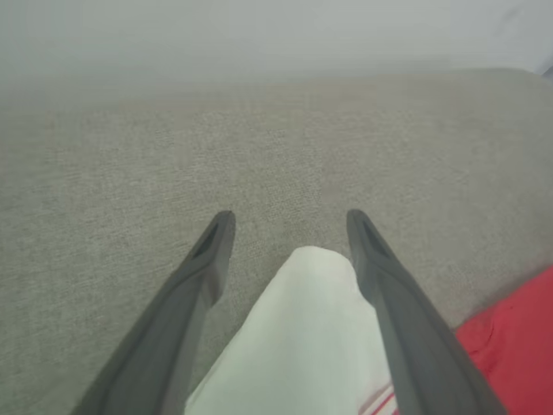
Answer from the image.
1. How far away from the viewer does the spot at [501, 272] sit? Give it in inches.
8.6
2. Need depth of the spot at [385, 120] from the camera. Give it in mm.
284
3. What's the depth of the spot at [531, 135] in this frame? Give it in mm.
328
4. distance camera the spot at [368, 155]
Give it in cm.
25.3
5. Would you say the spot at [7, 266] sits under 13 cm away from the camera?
No.
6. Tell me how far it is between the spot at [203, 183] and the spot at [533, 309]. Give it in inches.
10.8
